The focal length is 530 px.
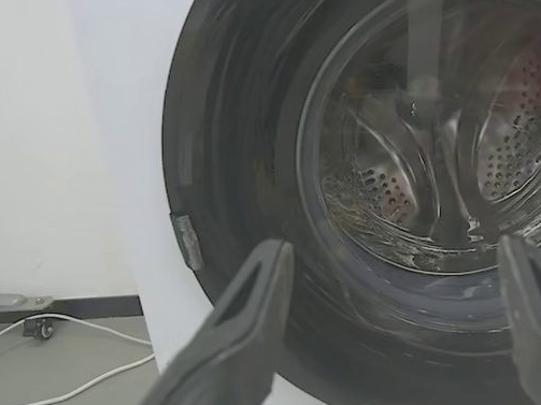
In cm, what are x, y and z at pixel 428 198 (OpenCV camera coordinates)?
(14.5, -0.5, 48.1)

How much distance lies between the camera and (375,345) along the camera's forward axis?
464 mm

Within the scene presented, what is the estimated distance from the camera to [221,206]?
43.5 cm

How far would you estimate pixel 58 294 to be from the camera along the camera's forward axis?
1264 millimetres

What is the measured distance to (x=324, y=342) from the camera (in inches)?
18.23

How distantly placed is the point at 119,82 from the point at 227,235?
0.457 ft

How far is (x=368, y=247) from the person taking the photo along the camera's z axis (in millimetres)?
495

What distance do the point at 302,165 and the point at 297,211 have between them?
0.126ft

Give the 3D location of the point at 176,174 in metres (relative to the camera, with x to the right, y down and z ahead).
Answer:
(-0.067, -0.021, 0.427)

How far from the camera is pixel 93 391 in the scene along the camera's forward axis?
102.2 centimetres

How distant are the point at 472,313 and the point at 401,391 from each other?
0.100 meters

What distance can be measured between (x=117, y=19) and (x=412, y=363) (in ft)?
1.194

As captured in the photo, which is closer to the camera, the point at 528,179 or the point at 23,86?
the point at 528,179

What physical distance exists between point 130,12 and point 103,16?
0.064 ft

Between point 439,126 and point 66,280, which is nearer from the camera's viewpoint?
point 439,126

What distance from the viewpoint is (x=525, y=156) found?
0.454 meters

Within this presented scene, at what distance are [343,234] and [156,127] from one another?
0.587 feet

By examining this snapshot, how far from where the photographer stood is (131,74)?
43.6cm

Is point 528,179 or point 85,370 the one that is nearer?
point 528,179

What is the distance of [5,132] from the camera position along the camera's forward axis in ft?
3.738

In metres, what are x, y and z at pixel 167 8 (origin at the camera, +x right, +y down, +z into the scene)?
(-0.072, -0.140, 0.416)

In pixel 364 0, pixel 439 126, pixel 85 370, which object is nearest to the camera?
pixel 364 0

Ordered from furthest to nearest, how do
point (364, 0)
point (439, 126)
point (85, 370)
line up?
point (85, 370), point (439, 126), point (364, 0)
